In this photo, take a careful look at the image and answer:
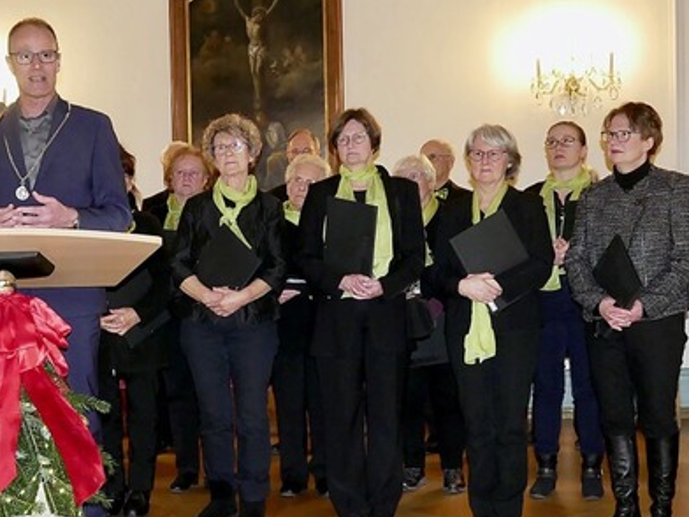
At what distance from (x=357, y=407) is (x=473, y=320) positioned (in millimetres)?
617

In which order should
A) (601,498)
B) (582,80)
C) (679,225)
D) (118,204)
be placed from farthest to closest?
(582,80)
(601,498)
(679,225)
(118,204)

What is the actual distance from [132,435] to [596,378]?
83.1 inches

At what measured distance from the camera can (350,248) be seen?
5.12 m

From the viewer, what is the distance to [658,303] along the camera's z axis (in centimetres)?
478

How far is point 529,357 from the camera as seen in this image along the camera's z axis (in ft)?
16.7

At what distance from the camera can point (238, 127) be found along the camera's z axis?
527 cm

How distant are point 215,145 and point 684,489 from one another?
2771mm

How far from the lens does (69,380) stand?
370cm

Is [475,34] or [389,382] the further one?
[475,34]

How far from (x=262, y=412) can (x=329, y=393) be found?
30cm

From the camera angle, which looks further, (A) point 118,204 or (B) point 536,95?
(B) point 536,95

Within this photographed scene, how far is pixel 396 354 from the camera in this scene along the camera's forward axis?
5.18m

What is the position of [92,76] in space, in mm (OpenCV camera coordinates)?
(-1863, -1345, 9363)

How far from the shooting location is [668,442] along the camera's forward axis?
16.1ft

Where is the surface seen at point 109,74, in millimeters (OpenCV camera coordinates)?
(-1729, -1354, 9346)

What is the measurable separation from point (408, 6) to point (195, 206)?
408 cm

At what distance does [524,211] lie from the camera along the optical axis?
16.9ft

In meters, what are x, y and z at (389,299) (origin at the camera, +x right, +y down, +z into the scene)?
(0.18, 0.17, 5.18)

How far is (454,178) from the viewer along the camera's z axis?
8.95m

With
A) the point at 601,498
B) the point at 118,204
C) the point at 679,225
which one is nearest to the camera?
the point at 118,204

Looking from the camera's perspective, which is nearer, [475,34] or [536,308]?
[536,308]

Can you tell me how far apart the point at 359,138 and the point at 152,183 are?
440cm
